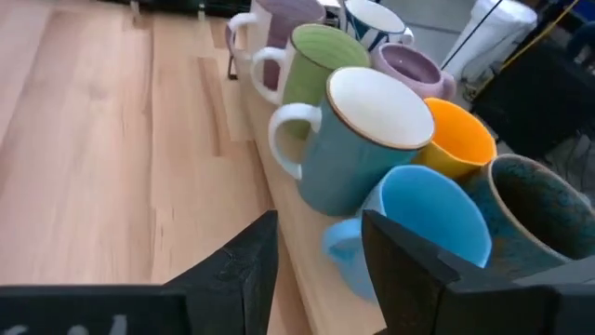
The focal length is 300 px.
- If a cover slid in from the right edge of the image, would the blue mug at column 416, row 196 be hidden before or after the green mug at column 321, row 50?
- before
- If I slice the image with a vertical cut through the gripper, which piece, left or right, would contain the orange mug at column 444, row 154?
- right
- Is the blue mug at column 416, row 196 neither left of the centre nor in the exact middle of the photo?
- yes
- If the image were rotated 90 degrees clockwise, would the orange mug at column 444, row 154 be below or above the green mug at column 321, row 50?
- below
